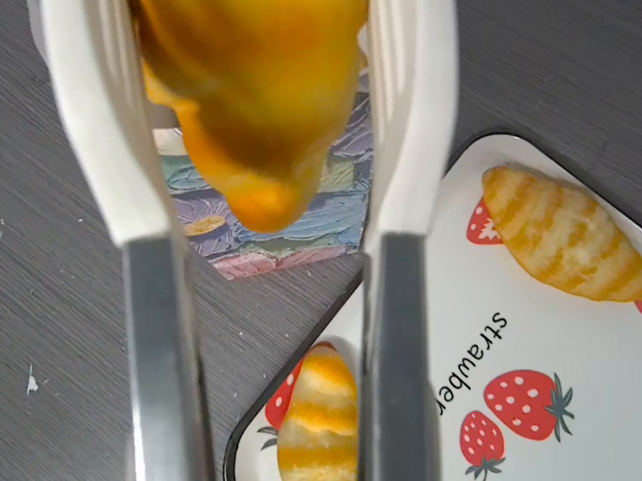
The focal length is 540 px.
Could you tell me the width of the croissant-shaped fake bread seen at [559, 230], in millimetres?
approx. 67 mm
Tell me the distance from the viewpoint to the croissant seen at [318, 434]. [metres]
approx. 0.370 m
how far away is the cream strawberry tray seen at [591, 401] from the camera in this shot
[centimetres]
approx. 40.0 cm
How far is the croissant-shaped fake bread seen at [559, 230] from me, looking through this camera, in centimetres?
approx. 39.0 cm
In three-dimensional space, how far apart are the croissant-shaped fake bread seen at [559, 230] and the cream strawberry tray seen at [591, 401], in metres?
approx. 0.123 m
